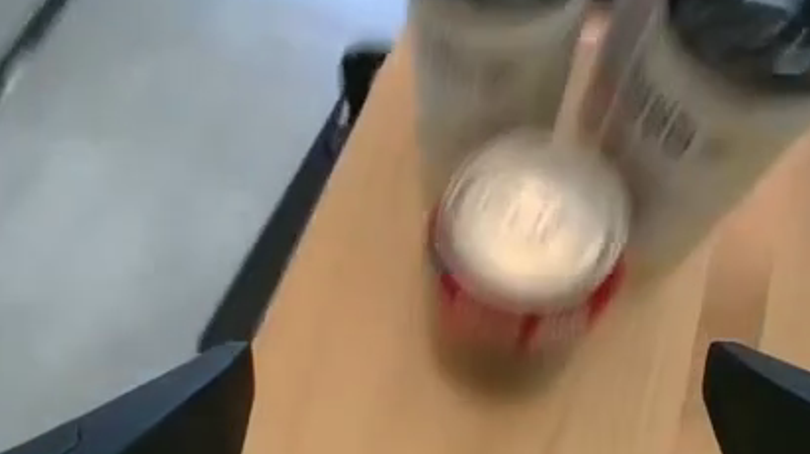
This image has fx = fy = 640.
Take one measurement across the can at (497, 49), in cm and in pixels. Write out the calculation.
Actual size ≈ 5.0 cm
Edge pixels: (413, 49), (573, 49)
Size in pixels = 573 - 413 = 160 px
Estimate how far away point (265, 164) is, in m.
1.416
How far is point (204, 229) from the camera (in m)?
1.352
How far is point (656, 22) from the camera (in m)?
0.178
